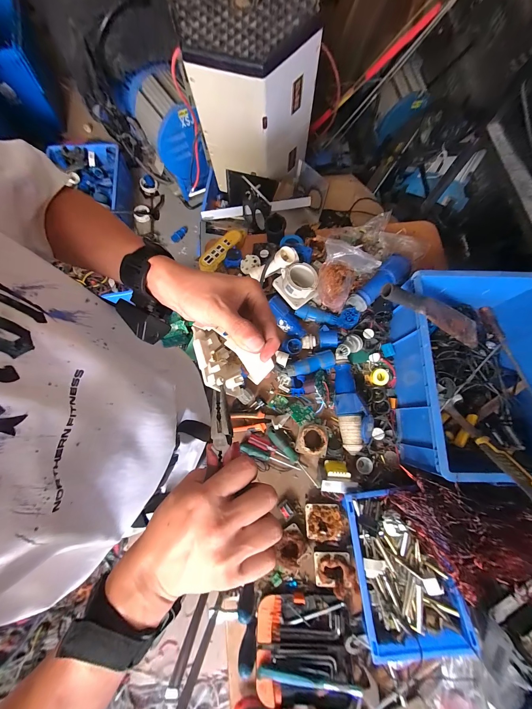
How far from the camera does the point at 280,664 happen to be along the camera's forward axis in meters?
0.576

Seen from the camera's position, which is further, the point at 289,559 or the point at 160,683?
the point at 160,683

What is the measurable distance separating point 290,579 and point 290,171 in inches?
62.41

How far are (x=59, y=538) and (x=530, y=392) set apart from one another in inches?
38.64

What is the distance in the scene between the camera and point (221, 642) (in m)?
1.183

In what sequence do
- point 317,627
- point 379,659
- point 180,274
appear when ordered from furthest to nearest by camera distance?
point 317,627, point 379,659, point 180,274

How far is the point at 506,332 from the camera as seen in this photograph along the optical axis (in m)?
0.743

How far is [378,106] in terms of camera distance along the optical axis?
60.02 inches

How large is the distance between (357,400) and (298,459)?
22.1cm

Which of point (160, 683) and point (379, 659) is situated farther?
point (160, 683)

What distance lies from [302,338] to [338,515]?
0.460 m

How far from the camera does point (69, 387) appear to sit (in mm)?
237

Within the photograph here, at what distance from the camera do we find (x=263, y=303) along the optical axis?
251 millimetres

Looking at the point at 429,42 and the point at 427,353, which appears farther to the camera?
the point at 429,42

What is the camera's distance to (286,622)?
60.6cm

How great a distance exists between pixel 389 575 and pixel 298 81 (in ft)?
4.923

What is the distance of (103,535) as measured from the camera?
303mm

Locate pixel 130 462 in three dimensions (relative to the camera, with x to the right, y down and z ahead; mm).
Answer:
(-179, 143, 336)

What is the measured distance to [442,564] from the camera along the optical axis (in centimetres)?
54.9

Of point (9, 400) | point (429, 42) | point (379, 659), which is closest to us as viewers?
point (9, 400)

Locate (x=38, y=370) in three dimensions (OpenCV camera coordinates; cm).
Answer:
(-18.4, 1.3, 20.6)

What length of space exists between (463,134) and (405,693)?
186.7 cm

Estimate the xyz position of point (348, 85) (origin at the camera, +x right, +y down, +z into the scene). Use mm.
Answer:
(388, -1272, 1203)
